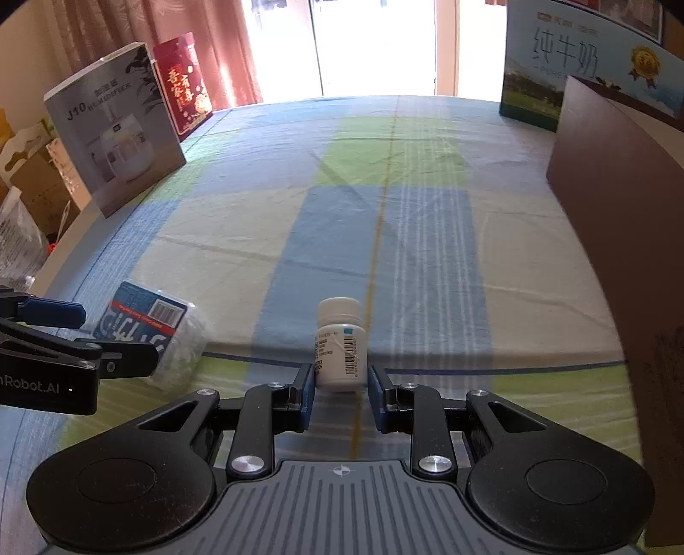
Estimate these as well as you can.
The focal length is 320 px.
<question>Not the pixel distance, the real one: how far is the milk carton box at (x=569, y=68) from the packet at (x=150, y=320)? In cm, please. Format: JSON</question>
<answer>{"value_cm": 52.3}</answer>
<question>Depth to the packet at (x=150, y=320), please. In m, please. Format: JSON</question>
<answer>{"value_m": 0.173}</answer>
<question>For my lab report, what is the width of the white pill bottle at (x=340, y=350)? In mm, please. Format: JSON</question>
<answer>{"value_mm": 23}</answer>
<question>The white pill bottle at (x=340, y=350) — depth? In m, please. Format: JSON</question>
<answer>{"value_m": 0.135}</answer>
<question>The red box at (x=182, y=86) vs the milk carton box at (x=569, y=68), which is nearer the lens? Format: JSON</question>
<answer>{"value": "milk carton box"}</answer>
